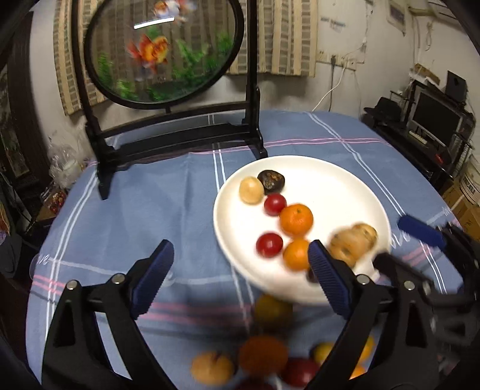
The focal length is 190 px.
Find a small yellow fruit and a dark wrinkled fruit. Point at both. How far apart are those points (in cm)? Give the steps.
Small yellow fruit: pixel (251, 189), depth ≈ 25.9 cm
Dark wrinkled fruit: pixel (271, 179), depth ≈ 28.0 cm
Gap in the image plane ≈ 3.6 cm
Depth gap = 28.0 - 25.9 = 2.1 cm
Total distance = √(gap in the image plane² + depth gap²) = √(3.6² + 2.1²) = 4.2 cm
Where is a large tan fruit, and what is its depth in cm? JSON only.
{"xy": [354, 240], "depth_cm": 15.2}
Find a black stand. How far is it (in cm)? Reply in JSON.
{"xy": [162, 54], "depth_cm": 23.6}
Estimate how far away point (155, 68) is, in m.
0.251
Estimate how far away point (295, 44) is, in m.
0.668
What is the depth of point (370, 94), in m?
0.953
